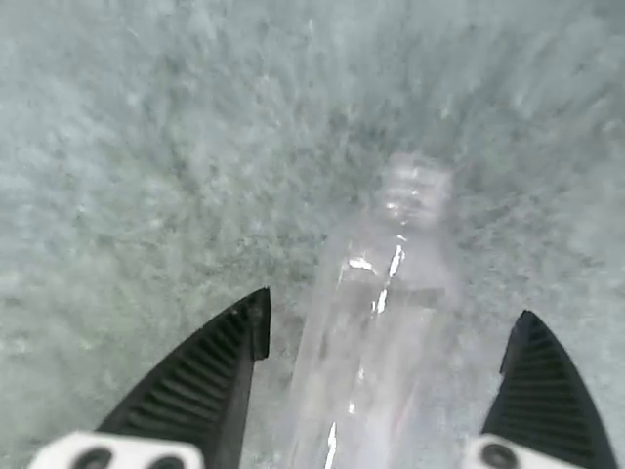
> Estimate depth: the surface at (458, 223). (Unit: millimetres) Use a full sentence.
Along the camera's viewing axis, the surface at (458, 223) is 148 millimeters out.
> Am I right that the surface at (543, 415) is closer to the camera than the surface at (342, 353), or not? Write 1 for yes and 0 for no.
1
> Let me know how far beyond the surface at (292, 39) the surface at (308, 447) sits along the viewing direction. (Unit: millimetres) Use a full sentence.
Depth-wise, the surface at (308, 447) exceeds the surface at (292, 39) by 56 millimeters.
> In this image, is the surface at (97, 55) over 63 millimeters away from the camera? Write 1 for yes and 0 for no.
1
